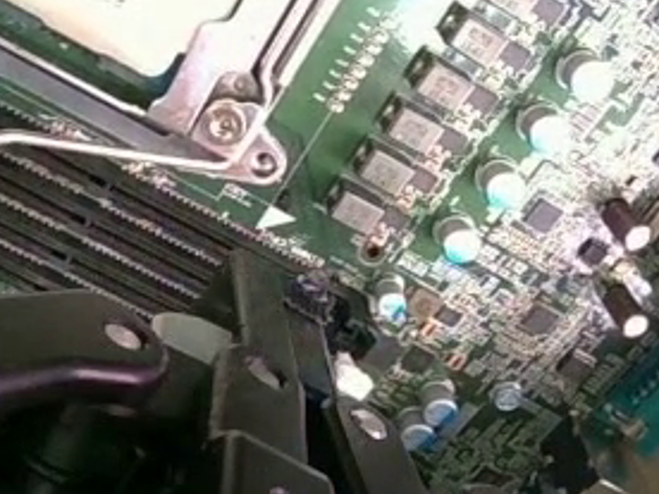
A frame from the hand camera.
Prompt: distance from camera to point (335, 130)? Round it.
Response: 8 inches

Prompt: Point (242, 46) is how far from the camera? Round it.
Response: 7 inches

Prompt: Tell me the distance from the camera to point (533, 378). Round it.
Response: 9 inches

Prompt: What depth does the camera see point (509, 411) at? Round it.
Response: 9 inches

Prompt: Distance from camera to point (271, 227): does it exceed 5 inches? Yes or no?
Response: yes

Prompt: Is distance camera to point (225, 39) smaller than 5 inches? Yes or no?
Response: no

